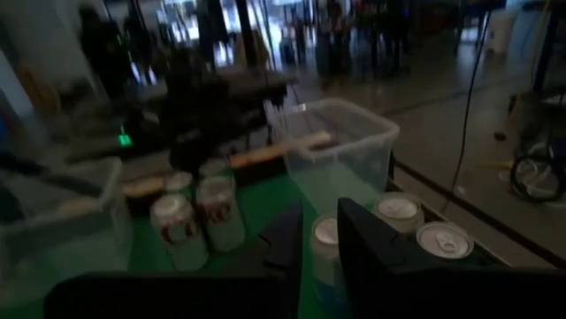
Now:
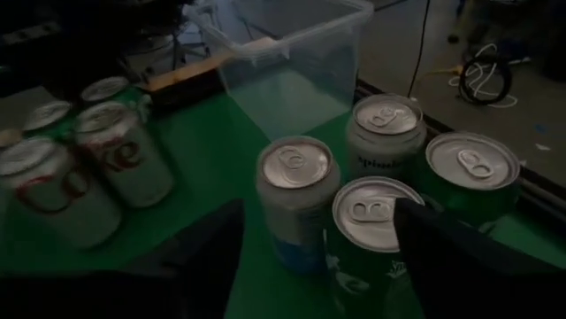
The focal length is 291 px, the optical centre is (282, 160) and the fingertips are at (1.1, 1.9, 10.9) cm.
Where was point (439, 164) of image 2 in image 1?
[424, 240]
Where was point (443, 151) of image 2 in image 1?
[428, 233]
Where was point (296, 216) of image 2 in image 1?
[332, 264]
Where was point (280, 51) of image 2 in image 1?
[332, 156]
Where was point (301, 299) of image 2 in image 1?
out of view
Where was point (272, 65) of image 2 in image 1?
[326, 162]
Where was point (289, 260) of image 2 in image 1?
[325, 299]
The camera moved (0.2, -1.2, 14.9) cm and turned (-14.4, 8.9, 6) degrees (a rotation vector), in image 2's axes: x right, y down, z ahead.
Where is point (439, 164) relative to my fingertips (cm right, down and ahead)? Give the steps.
In image 1: (424, 240)
Lens distortion: small
Without the rotation = (424, 240) rotated by (14.4, -8.9, -6) degrees = (371, 151)
Parallax in x = 371 − 439 = -68 px
Pixels from centre = 371 − 282 = 89 px
Depth = (focal length × move right − pixels from centre × move ahead) / parallax = (291 × 0.2 − 89 × 14.9) / (-68) = (58.2 − 1326.1) / (-68) = -1267.9 / (-68) = 18.6 cm
Right of the camera = (x − centre x) × depth / focal length = (439 − 282) × 18.6 / 291 = 10.0 cm
Down from the camera = (y − centre y) × depth / focal length = (164 − 160) × 18.6 / 291 = 0.3 cm
Offset = (right, down, depth) − fingertips = (10.0, 0.3, 18.6) − (1.1, 1.9, 10.9) = (8.9, -1.6, 7.7) cm
Would closing now pinch that exact spot? no
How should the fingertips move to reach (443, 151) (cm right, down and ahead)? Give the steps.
In image 1: (428, 233)
Lens distortion: small
Without the rotation = (428, 233) rotated by (14.4, -8.9, -6) degrees = (375, 144)
Parallax in x = 375 − 443 = -68 px
Pixels from centre = 375 − 282 = 93 px
Depth = (focal length × move right − pixels from centre × move ahead) / parallax = (291 × 0.2 − 93 × 14.9) / (-68) = (58.2 − 1385.7) / (-68) = -1327.5 / (-68) = 19.5 cm
Right of the camera ≈ 10.9 cm
Down from the camera ≈ -0.6 cm
Offset = (right, down, depth) − fingertips = (10.9, -0.6, 19.5) − (1.1, 1.9, 10.9) = (9.8, -2.5, 8.6) cm
Would closing now pinch that exact spot? no
